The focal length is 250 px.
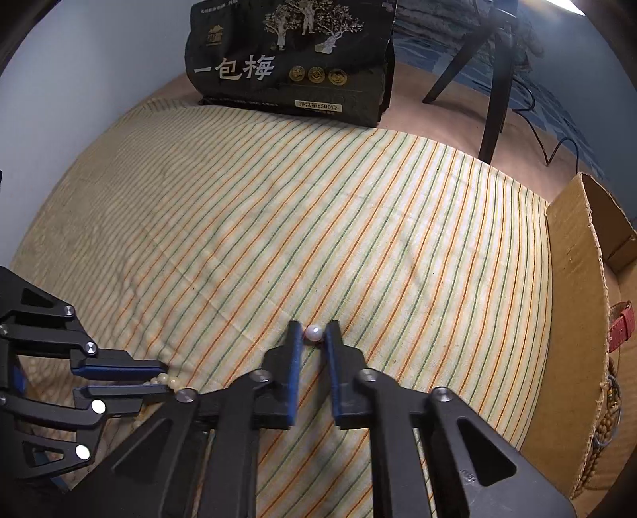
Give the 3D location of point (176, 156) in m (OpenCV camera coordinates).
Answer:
(-0.132, -0.104, 0.193)

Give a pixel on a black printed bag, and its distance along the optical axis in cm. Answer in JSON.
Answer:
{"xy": [290, 63], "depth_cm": 16.7}

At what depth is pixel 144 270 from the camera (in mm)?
141

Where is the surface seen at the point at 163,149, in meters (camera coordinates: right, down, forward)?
(-0.158, -0.122, 0.201)

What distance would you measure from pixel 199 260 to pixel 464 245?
17.0 cm

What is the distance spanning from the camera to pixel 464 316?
0.118m

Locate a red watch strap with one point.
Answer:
(621, 322)

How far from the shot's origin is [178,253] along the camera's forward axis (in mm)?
146

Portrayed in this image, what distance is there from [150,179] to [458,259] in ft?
0.855

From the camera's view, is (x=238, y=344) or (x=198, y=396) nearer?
(x=198, y=396)

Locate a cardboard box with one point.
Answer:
[573,318]

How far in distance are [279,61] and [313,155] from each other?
0.359ft

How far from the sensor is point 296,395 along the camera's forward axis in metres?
0.074

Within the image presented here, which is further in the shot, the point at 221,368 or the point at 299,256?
the point at 299,256

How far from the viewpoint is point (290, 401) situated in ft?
0.228

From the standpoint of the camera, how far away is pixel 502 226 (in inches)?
5.65

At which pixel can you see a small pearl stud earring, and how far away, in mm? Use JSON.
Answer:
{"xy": [314, 331], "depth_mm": 117}

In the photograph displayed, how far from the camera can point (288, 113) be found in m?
0.216

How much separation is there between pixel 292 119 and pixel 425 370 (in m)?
0.233

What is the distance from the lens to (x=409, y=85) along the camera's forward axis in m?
0.260
